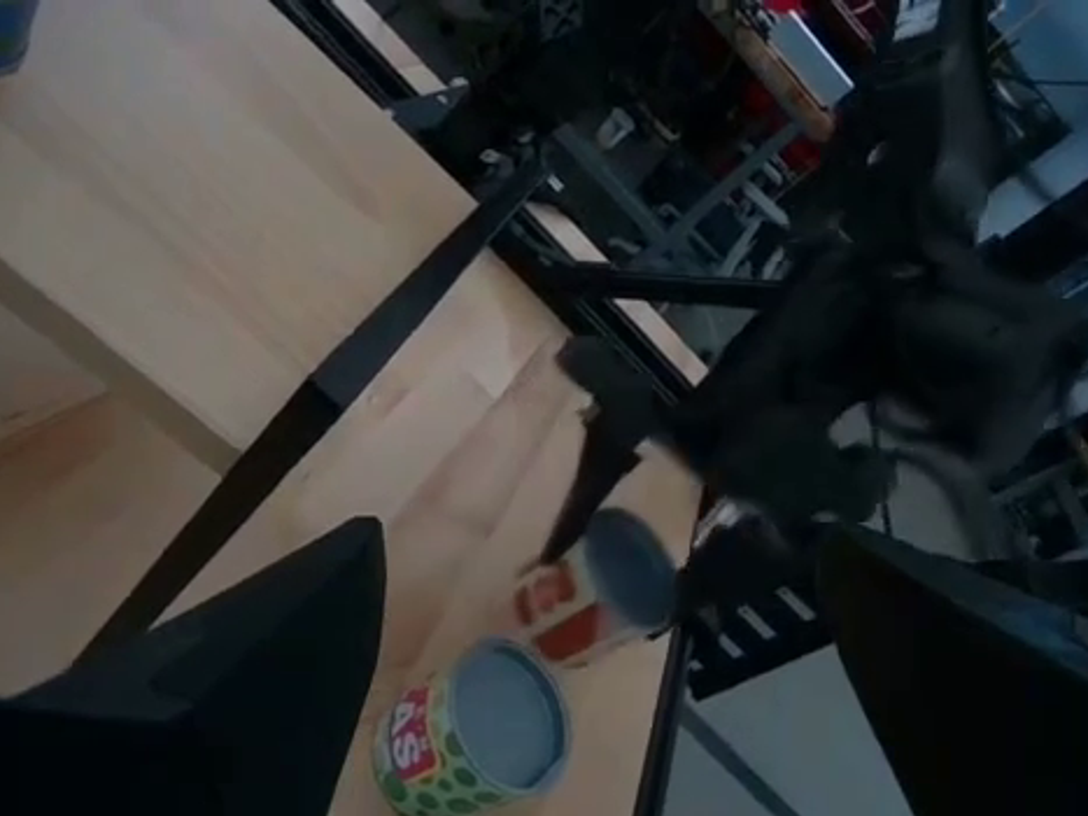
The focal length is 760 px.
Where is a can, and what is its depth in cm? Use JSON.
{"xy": [476, 726], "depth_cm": 30.3}
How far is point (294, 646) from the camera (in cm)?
7.4
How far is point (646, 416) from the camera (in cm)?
34.5
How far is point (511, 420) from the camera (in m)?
0.538
